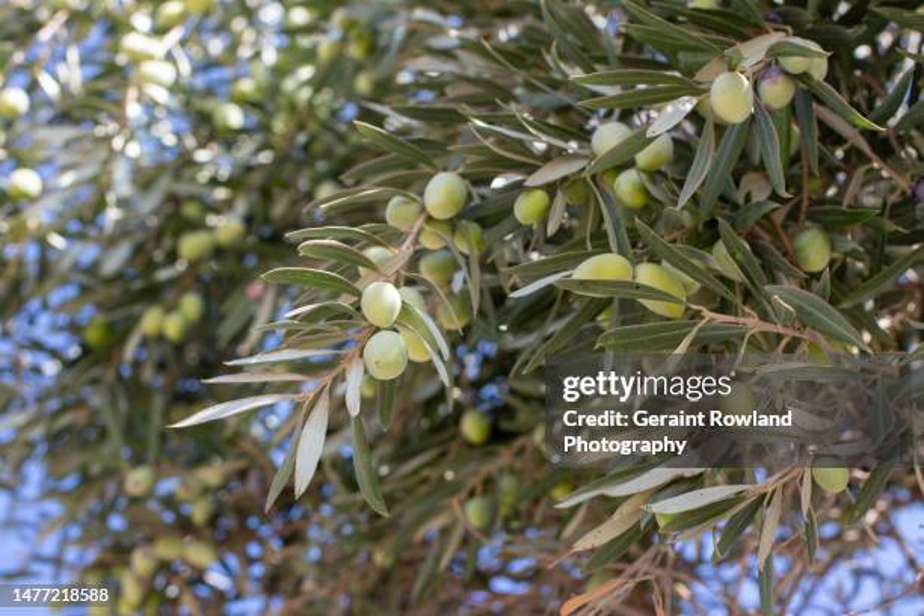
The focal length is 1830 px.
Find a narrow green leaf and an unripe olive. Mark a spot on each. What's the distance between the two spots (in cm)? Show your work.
Narrow green leaf: at (683, 261), depth ≈ 73.4 cm
Unripe olive: at (604, 267), depth ≈ 73.3 cm
Offset across the image ≈ 3.2 cm
Depth offset = 73.4 - 73.3 = 0.1 cm
Total distance = √(offset across the image² + depth offset²) = √(3.2² + 0.1²) = 3.2 cm
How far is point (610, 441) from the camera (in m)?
0.79
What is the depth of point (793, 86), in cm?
76.4
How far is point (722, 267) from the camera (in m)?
0.75
